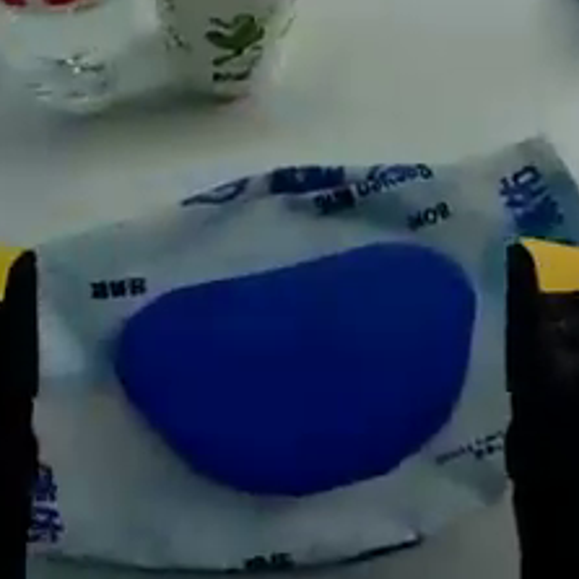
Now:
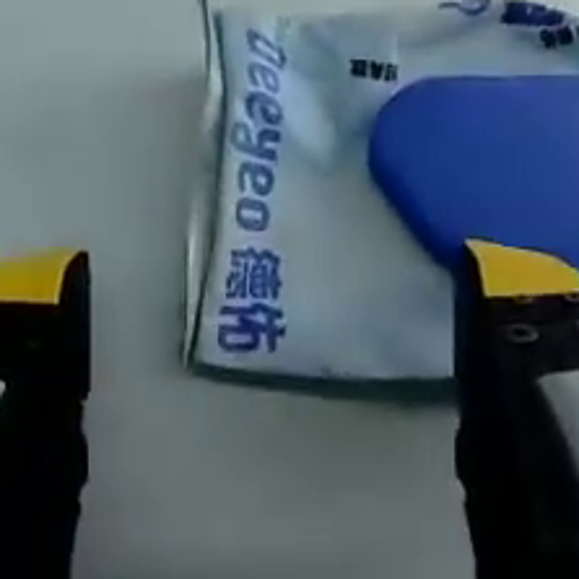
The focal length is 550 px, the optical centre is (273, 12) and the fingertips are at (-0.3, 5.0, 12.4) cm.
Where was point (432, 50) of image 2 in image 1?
[185, 249]
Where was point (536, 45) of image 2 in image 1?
[312, 213]
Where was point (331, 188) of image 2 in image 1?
[91, 407]
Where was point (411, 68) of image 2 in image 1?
[160, 277]
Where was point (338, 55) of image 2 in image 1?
[78, 281]
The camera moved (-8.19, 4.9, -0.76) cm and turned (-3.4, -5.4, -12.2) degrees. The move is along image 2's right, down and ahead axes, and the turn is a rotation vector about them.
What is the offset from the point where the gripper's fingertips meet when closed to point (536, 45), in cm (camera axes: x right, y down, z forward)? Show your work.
Match in image 1: (312, 213)
Lens distortion: too large to triangulate
Estimated depth ≈ 18.6 cm
Right of the camera ≈ 9.7 cm
Down from the camera ≈ 1.2 cm
Offset = (right, down, depth) - fingertips = (9.7, 1.2, 18.6) - (-0.3, 5.0, 12.4) = (10.0, -3.8, 6.2) cm
Between the fingers? no
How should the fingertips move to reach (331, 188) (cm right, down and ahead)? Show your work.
Match in image 1: (91, 407)
Lens distortion: too large to triangulate
Estimated depth ≈ 14.3 cm
Right of the camera ≈ 1.6 cm
Down from the camera ≈ 4.8 cm
Offset = (right, down, depth) - fingertips = (1.6, 4.8, 14.3) - (-0.3, 5.0, 12.4) = (1.9, -0.2, 1.9) cm
Between the fingers? no
